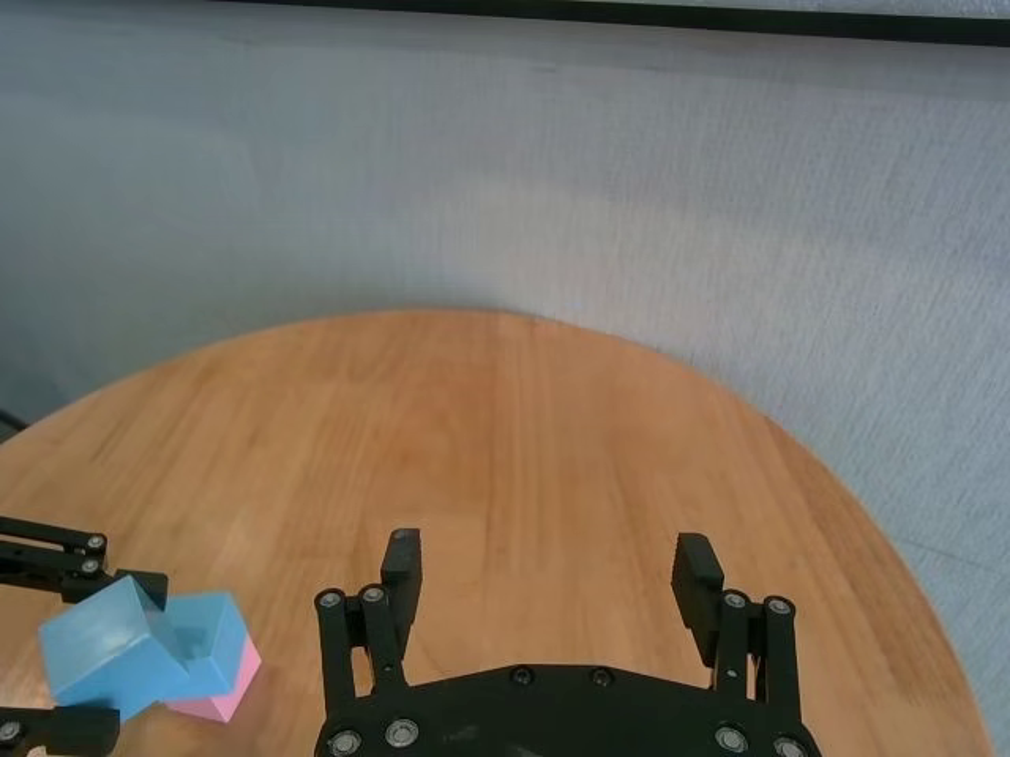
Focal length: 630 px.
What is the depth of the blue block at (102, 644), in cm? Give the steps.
Actual size ≈ 4.1 cm
Endpoints: (79, 604), (140, 711)
Apparent size = sqrt((140 - 79)^2 + (711 - 604)^2) = 123 px
Depth = focal length * actual size / apparent size = 630 * 4.1 / 123 = 21.0 cm
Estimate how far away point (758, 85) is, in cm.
37.9
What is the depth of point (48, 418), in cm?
44.8
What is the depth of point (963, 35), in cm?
29.8
